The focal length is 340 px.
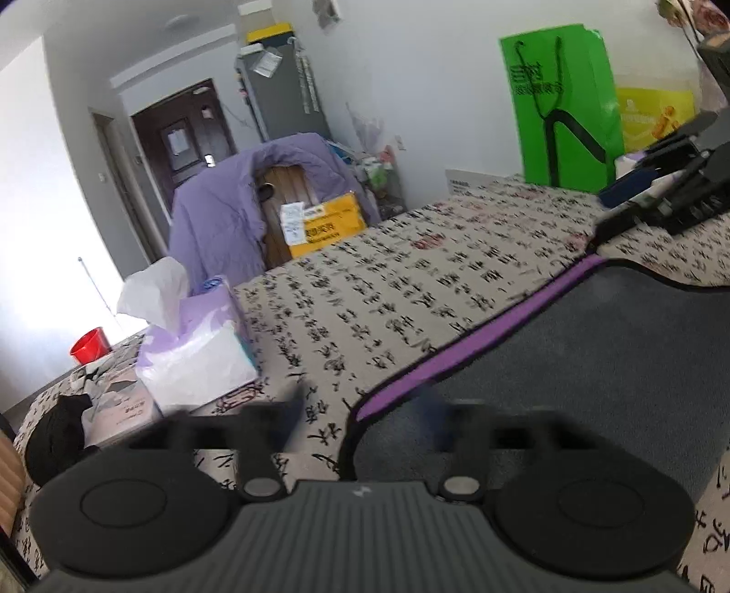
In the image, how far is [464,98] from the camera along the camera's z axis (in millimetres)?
1088

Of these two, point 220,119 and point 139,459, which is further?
point 220,119

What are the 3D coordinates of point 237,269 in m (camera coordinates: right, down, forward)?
(-0.313, -0.086, 0.806)

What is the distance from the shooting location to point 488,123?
1.052 m

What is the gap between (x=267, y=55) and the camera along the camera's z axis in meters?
2.183

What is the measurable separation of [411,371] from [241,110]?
458.7 cm

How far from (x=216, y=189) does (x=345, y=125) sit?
1.861m

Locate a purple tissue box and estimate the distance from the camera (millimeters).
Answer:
(196, 347), 248 millimeters

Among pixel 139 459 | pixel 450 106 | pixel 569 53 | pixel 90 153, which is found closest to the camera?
pixel 139 459

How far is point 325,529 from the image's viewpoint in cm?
4.7

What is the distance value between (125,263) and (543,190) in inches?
110.62

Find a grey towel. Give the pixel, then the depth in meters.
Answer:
(593, 338), 0.196 meters

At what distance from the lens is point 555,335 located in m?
0.212

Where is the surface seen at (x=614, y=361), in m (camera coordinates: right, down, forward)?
(0.161, 0.037, 0.173)

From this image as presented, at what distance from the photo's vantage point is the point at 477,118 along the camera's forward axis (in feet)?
3.587

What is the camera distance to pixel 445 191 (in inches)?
61.04

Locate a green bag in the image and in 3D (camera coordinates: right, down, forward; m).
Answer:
[561, 105], at (0.302, -0.302, 0.389)

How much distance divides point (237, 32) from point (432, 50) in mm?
3512

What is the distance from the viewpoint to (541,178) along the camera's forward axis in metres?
0.500

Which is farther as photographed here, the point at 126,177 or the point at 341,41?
the point at 126,177

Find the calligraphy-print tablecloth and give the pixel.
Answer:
(388, 283)
